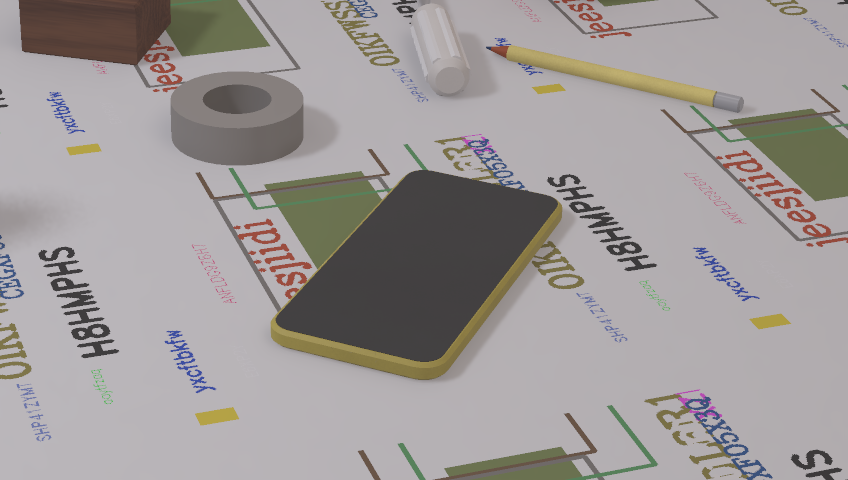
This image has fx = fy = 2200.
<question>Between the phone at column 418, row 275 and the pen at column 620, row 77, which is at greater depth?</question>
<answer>pen</answer>
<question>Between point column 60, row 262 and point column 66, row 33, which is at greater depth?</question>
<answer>point column 66, row 33</answer>
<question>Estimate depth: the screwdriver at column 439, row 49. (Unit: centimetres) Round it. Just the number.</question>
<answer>108</answer>
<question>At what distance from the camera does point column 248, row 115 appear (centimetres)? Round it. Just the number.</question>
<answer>101</answer>
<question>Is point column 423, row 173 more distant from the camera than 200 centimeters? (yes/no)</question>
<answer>No.</answer>
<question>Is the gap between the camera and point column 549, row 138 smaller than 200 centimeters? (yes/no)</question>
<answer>Yes.</answer>
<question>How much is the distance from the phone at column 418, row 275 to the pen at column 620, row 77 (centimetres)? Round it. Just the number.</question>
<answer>23</answer>
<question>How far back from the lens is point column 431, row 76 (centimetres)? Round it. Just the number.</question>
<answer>107</answer>
